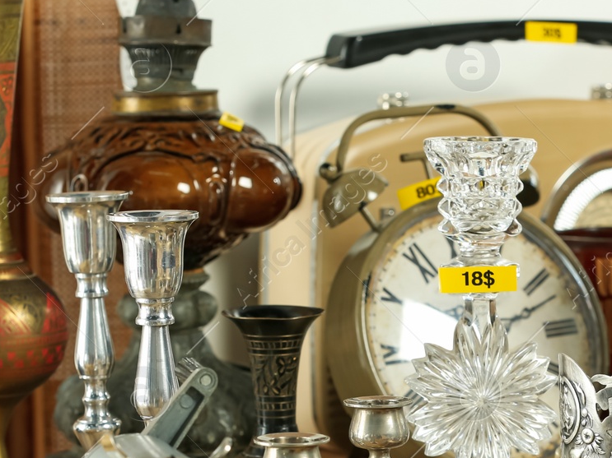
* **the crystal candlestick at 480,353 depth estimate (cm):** 110
